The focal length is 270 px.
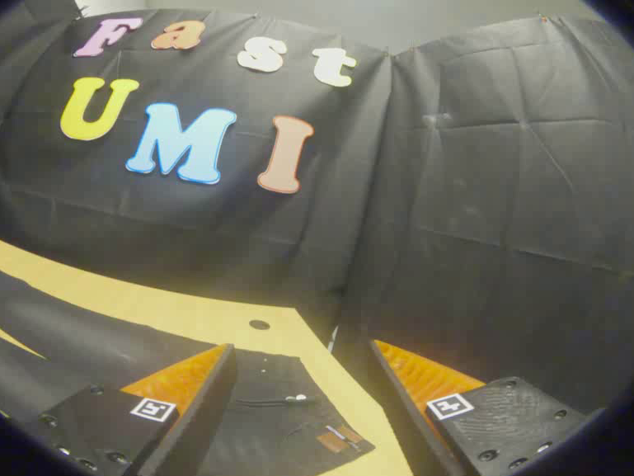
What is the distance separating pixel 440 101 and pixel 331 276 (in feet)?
2.722

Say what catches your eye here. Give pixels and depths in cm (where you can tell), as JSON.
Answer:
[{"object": "table", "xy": [169, 304], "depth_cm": 66.6}, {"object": "wall", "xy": [517, 208], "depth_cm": 51.7}, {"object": "jeans", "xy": [54, 333]}]

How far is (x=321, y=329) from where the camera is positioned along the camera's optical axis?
1.030 meters

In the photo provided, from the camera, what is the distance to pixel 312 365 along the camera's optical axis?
1.690 feet

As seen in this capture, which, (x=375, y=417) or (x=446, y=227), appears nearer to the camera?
(x=375, y=417)

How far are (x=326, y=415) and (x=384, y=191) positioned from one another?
85.7cm

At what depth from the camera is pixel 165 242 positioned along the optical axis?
0.887 meters

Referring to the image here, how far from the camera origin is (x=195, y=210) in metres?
0.902

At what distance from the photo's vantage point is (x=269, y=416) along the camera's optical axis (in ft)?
0.986

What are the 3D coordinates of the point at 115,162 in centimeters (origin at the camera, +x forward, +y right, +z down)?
(81.3, -78.6, -34.6)

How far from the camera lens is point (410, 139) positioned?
0.884 metres

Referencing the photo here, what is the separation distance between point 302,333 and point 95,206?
37.52 inches

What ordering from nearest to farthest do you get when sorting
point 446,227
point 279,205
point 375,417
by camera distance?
point 375,417, point 446,227, point 279,205

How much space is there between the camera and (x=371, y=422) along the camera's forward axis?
13.02 inches

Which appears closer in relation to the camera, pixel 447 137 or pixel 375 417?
pixel 375 417

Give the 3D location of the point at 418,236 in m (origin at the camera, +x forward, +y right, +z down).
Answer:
(0.803, 0.316, -0.008)

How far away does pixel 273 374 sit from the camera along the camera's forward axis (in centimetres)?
43.5

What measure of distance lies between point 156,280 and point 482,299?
1.065 meters
